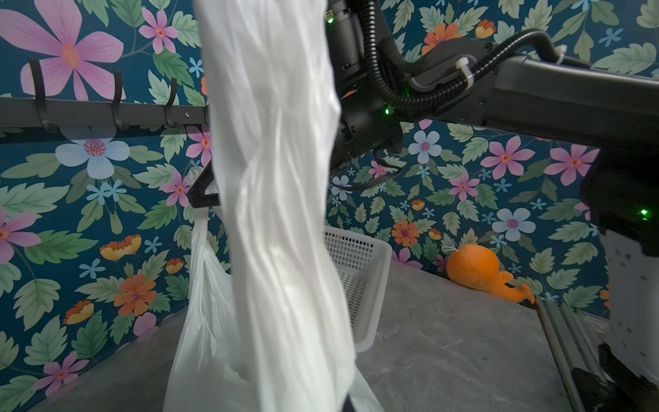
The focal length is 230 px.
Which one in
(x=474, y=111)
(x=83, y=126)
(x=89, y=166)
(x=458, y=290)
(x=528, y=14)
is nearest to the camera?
(x=474, y=111)

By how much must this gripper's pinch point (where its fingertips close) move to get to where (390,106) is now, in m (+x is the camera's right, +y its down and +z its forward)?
(0.065, -0.136, 0.115)

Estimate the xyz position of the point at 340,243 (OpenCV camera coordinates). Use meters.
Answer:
(0.063, 0.099, 0.664)

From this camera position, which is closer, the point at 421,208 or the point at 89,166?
the point at 89,166

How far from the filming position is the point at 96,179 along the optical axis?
0.369 m

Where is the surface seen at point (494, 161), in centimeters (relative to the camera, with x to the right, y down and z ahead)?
(46.3, -11.2, 60.6)

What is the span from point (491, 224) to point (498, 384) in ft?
1.226

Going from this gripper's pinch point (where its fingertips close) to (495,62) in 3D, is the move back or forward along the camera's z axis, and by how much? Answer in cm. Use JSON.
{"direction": "forward", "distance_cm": 9.6}

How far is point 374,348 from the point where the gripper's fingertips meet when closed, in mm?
454

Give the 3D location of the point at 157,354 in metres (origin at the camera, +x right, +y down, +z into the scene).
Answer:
(-0.306, 0.263, 0.438)

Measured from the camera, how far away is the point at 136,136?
40.1cm

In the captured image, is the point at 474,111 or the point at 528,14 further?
the point at 528,14

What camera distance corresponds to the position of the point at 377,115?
0.218m

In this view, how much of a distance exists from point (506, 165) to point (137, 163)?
32.82 inches

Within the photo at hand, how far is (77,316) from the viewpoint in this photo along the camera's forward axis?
1.271 ft

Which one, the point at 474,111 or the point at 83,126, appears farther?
the point at 83,126

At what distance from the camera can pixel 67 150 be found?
1.097 ft

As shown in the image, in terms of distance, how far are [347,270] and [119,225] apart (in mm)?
525

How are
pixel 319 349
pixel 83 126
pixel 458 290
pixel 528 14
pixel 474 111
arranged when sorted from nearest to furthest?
1. pixel 319 349
2. pixel 474 111
3. pixel 83 126
4. pixel 528 14
5. pixel 458 290

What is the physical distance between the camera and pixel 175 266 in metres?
0.517

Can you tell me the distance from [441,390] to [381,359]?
108 mm

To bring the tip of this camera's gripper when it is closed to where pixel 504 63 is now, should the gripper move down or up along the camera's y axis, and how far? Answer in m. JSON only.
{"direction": "up", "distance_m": 0.163}

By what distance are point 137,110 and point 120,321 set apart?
14.66 inches

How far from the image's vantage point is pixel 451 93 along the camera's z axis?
19.4 cm

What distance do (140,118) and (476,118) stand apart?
465 mm

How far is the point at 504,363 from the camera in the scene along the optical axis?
1.522 ft

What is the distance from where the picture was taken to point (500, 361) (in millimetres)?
468
